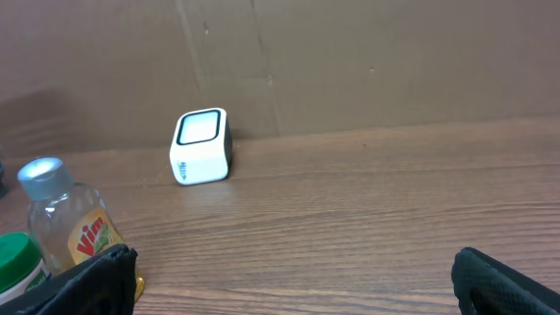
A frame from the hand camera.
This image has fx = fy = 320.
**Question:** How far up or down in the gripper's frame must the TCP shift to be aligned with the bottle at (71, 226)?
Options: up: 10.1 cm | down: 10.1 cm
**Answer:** down: 10.1 cm

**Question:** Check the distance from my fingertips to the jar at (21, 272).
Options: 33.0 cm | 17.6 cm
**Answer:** 33.0 cm

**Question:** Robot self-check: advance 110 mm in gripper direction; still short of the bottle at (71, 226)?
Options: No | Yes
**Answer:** Yes

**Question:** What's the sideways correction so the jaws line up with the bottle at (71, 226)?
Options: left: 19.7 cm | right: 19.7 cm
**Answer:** left: 19.7 cm

